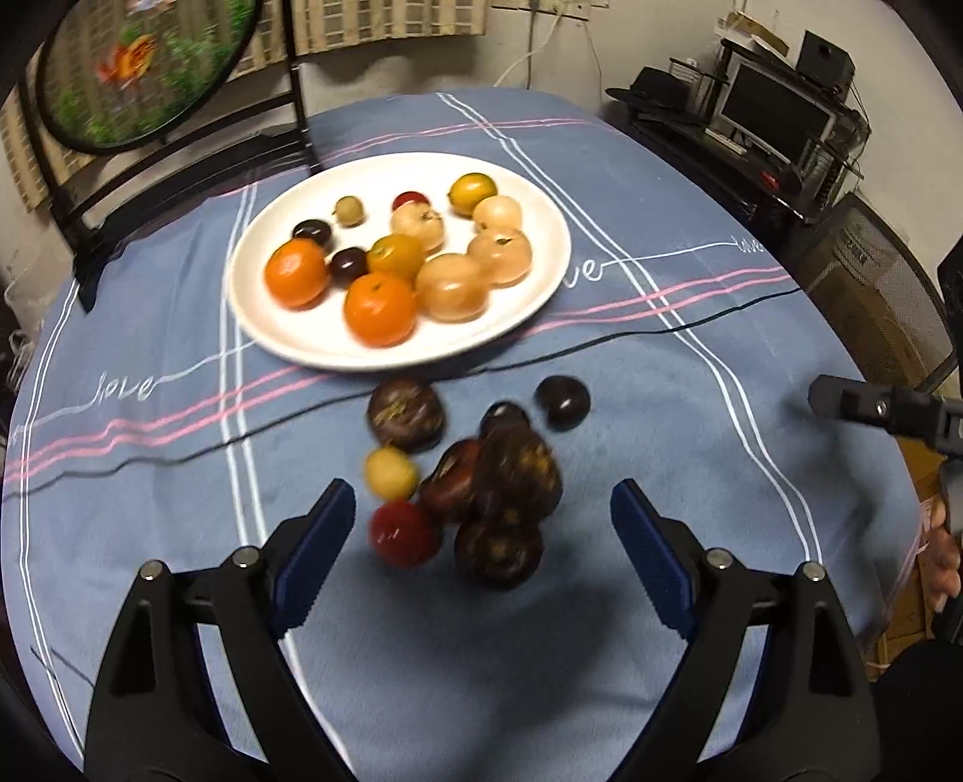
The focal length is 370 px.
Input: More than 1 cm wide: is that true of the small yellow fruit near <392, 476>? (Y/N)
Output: Y.
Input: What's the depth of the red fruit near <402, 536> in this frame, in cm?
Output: Approx. 15.0 cm.
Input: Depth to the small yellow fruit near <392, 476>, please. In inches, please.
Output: Approx. 6.7 in.
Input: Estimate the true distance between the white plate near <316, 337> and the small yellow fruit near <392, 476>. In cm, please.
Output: Approx. 10.8 cm.
